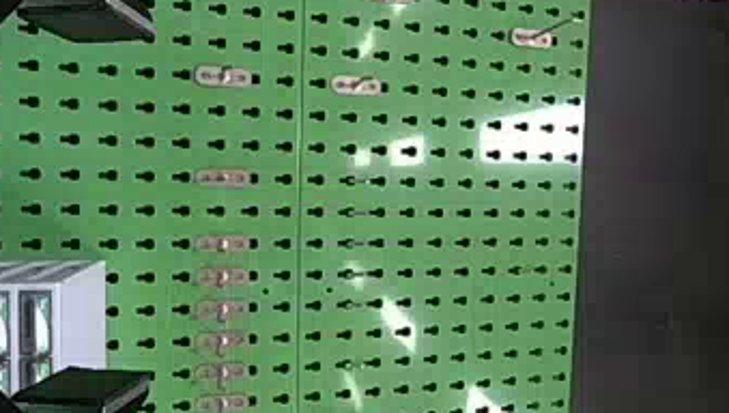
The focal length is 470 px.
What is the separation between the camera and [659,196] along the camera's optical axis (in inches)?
36.75

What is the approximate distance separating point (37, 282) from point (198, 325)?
0.233 meters

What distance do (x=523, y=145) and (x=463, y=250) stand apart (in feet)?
0.686

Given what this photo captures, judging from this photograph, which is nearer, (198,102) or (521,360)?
(198,102)

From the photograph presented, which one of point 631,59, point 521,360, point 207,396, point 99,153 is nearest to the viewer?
point 99,153

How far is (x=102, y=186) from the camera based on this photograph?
2.193ft

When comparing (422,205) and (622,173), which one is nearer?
(422,205)

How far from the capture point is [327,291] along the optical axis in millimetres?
744

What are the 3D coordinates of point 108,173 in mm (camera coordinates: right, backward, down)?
(-377, -686, -49)

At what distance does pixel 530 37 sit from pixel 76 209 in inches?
30.24

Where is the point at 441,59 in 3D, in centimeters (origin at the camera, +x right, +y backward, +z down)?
(13.0, -77.4, -24.7)

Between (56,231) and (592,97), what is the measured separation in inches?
37.10

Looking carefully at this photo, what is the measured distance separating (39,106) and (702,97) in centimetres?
118.2

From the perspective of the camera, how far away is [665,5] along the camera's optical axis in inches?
35.72

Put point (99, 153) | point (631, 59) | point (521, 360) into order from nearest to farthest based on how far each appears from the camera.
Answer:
1. point (99, 153)
2. point (521, 360)
3. point (631, 59)

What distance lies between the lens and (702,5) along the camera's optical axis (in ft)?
3.025

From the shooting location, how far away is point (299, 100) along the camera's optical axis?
71.4 cm

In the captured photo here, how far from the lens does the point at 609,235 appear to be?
3.023 ft

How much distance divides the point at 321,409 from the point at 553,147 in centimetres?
59.3

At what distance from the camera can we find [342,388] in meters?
0.760

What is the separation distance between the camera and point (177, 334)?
702mm

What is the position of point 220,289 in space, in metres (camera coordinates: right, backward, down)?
(-0.220, -0.713, 0.127)
